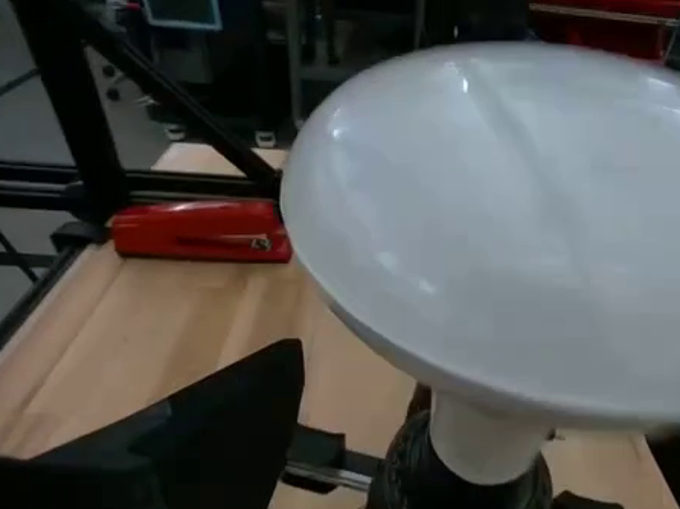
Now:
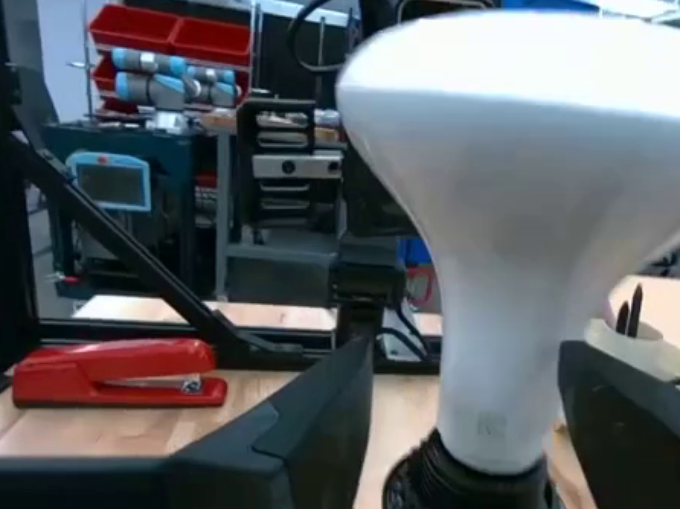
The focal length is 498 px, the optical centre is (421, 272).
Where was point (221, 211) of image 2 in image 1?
[291, 24]
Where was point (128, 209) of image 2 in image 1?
[200, 28]
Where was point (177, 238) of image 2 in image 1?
[250, 58]
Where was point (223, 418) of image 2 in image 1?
[290, 273]
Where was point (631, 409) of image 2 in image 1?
on the gripper
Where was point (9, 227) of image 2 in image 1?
[80, 90]
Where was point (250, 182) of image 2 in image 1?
moved
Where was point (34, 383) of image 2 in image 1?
[130, 237]
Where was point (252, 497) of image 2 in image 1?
on the gripper
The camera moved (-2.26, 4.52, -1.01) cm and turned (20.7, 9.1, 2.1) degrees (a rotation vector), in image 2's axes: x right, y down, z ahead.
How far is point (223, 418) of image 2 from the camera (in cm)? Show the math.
Match in image 1: (290, 273)
Lens distortion: small
With the camera's turn undone = (290, 273) rotated by (-20.7, -9.1, -2.1) degrees = (190, 475)
Shift in y = 475 - 418 = 57 px
Pixels from centre = 475 - 272 = 203 px
Depth = (focal length * move down - pixels from centre * move ahead) / shift = (498 * 4.52 - 203 * (-1.01)) / 57 = (2250.96 - (-205.03)) / 57 = 2455.99 / 57 = 43.1 cm
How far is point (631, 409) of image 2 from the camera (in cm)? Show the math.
Match in image 1: it moves with the camera, so can't triangulate
Depth: about 7.7 cm
